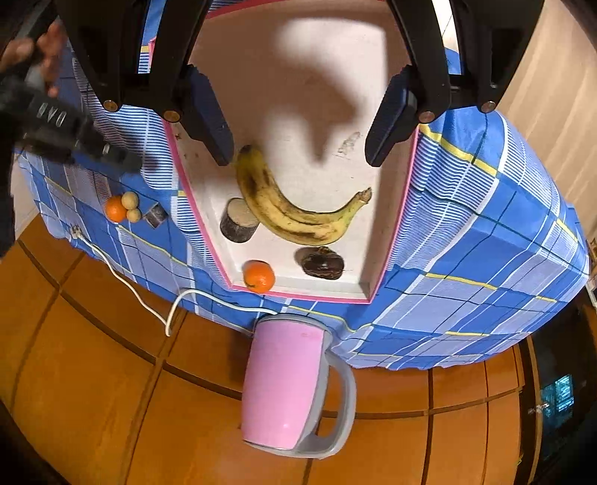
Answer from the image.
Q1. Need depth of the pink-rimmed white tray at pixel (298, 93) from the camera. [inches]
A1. 5.9 inches

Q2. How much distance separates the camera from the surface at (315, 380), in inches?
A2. 11.5 inches

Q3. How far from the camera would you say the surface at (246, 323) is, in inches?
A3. 16.6 inches

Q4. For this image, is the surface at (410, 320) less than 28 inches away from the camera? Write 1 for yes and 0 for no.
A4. 1

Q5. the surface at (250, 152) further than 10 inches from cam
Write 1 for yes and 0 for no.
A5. 0

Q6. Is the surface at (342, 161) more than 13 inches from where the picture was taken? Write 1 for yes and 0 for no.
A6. 0

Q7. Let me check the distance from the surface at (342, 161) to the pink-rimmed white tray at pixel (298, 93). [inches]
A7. 2.6 inches

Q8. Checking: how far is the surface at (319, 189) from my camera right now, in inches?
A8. 8.0 inches

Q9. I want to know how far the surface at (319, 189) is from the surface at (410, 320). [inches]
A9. 11.6 inches

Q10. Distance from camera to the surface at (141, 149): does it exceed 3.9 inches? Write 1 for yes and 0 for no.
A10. 1

